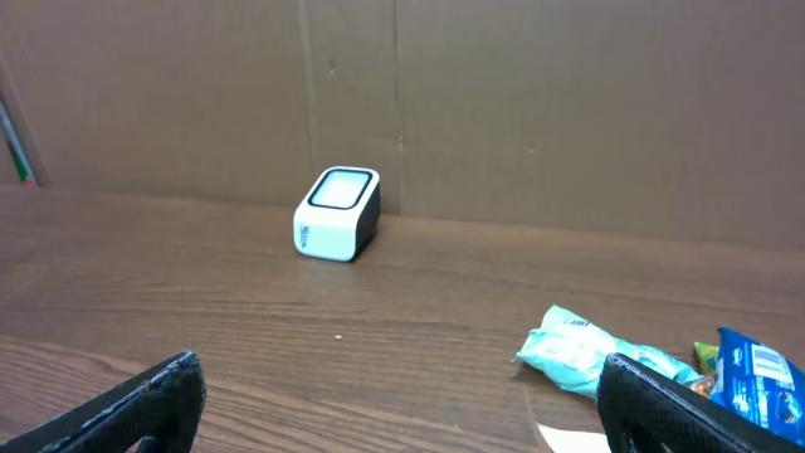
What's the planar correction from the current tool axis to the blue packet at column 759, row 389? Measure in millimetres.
You'd move 209 millimetres right and 114 millimetres down.
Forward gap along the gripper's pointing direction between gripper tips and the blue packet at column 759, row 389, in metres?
The blue packet at column 759, row 389 is 0.104 metres ahead.
